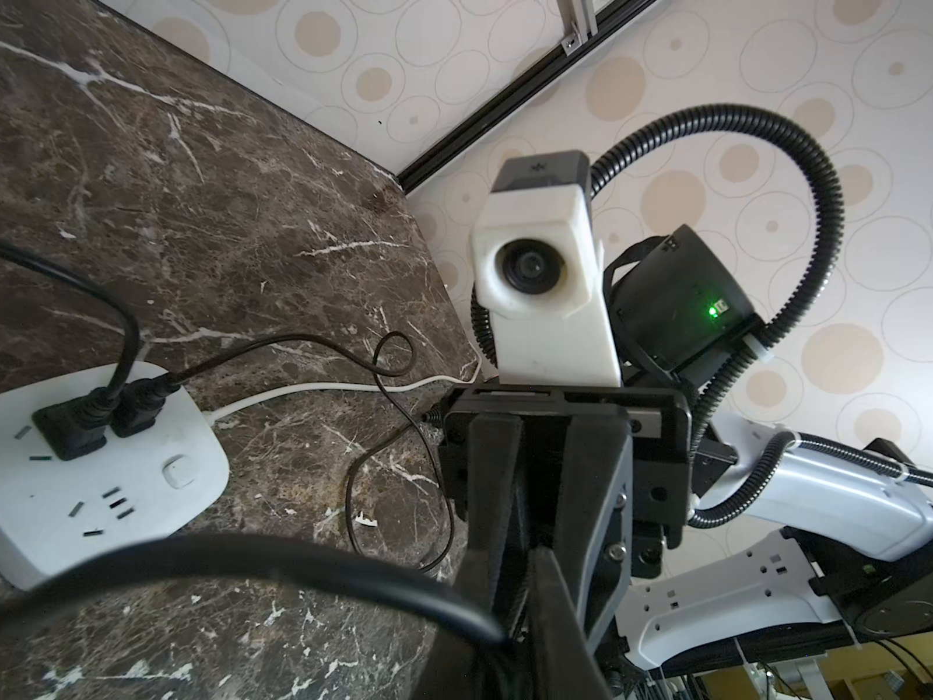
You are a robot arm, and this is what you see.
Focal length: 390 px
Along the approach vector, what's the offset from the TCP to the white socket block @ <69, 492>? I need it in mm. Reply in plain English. The white socket block @ <69, 492> lies ahead of the gripper tips, along the gripper axis, by 80 mm.
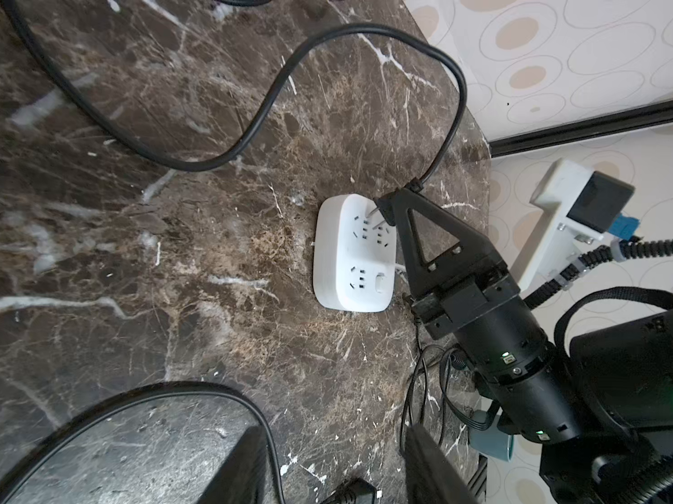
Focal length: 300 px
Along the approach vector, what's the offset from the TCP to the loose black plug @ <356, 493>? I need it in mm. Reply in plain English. The loose black plug @ <356, 493> lies ahead of the gripper tips, along the gripper axis, by 112 mm.
